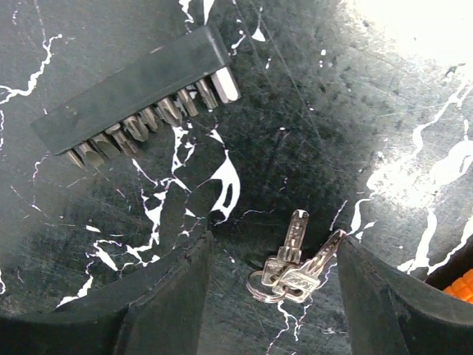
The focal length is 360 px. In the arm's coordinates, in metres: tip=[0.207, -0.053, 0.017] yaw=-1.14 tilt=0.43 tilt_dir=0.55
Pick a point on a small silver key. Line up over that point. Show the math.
Small silver key: pixel (288, 256)
Where the gripper would land: (273, 237)
Offset right in the picture ≈ 0.006 m
Offset up in the picture ≈ -0.008 m
Picture right, in the arm's axes = (cos(yaw), sin(yaw)) = (cos(-1.14), sin(-1.14)) = (0.418, -0.909)
Picture up, in the arm's axes = (-sin(yaw), cos(yaw)) = (0.909, 0.418)
Move = offset right · picture right + offset up · picture up = 0.006 · (0.418, -0.909) + (-0.008) · (0.909, 0.418) = (-0.005, -0.009) m
New position = tip + move = (0.207, -0.053) + (-0.005, -0.009) = (0.202, -0.062) m
Distance to move = √((-0.005)² + (-0.009)²) = 0.010 m
Lined up to begin with (within 0.02 m)? 0.010 < 0.02, so yes
